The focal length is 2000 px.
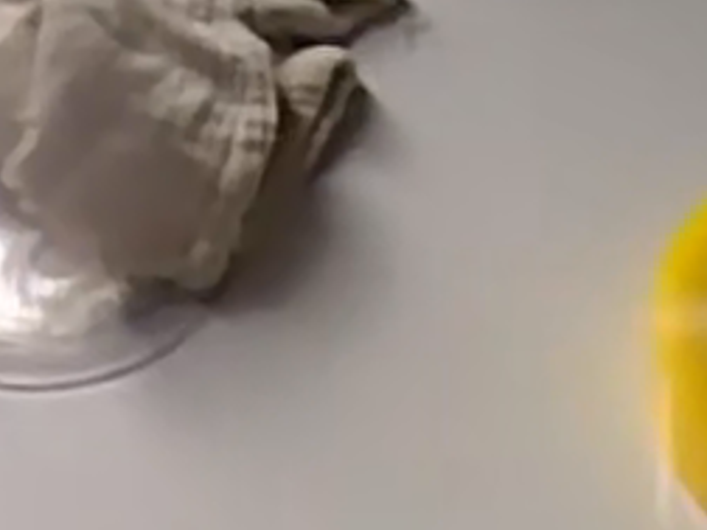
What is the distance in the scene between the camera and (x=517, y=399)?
2.311 m

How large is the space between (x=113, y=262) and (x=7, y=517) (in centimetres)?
227.2

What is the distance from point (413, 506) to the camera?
2.321m

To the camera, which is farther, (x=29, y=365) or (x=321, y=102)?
(x=321, y=102)

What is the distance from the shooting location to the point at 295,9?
65.3 cm

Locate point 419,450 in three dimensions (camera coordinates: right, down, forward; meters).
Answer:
(0.076, 0.211, 2.296)

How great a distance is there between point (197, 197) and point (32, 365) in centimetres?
6.6

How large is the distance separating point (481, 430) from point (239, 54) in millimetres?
1865

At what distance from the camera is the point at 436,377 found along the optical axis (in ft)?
7.624

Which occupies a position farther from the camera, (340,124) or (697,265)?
(340,124)

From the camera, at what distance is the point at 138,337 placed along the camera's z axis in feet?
1.870

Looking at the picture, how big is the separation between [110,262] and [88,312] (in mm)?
16

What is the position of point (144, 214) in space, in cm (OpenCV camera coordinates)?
(-5.9, -1.5, 57.6)

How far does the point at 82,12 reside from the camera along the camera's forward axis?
0.590m

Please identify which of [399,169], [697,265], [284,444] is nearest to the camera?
[697,265]

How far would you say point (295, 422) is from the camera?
7.925 feet

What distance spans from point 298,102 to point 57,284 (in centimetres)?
9.4

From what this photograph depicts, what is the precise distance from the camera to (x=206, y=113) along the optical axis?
1.936 ft

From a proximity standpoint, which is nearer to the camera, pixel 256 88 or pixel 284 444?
pixel 256 88

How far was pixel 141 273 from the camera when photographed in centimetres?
57.8

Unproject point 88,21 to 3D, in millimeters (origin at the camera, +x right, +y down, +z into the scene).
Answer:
(-77, -71, 588)

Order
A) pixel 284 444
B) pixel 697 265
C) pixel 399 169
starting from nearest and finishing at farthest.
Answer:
1. pixel 697 265
2. pixel 399 169
3. pixel 284 444

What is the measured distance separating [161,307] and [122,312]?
0.45 inches
